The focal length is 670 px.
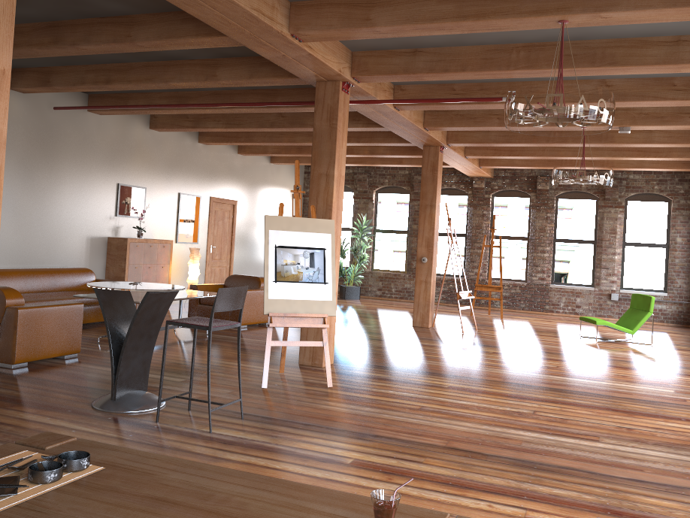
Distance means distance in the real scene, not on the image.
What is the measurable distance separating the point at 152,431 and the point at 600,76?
5954 mm

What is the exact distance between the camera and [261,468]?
155 inches

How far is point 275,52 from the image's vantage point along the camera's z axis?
616 centimetres

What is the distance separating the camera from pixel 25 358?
20.7 ft

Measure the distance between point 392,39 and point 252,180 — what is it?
8852mm

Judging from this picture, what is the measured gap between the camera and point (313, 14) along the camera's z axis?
220 inches

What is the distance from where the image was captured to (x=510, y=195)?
15.6 meters

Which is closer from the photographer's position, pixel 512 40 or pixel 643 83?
pixel 512 40

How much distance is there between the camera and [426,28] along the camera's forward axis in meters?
5.32

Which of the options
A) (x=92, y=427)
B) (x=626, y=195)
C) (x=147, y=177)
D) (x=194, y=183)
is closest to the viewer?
(x=92, y=427)

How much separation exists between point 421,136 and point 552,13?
18.0ft

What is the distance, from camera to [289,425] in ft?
16.0

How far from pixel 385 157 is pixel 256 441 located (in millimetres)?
10830

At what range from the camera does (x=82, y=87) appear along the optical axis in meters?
8.51

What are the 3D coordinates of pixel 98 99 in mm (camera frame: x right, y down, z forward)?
(-3771, -2436, 10170)

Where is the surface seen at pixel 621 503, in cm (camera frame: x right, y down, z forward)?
(153, 135, 370)

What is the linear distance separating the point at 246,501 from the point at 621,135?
31.6 ft

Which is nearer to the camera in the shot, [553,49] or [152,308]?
[152,308]

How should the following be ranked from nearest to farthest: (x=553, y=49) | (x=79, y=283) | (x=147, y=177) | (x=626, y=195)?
(x=553, y=49), (x=79, y=283), (x=147, y=177), (x=626, y=195)

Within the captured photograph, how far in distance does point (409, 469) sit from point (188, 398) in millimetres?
1757

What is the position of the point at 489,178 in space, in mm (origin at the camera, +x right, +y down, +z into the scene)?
(3423, -1903, 15610)

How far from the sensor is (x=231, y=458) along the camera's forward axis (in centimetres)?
408

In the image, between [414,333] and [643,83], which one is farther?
[414,333]
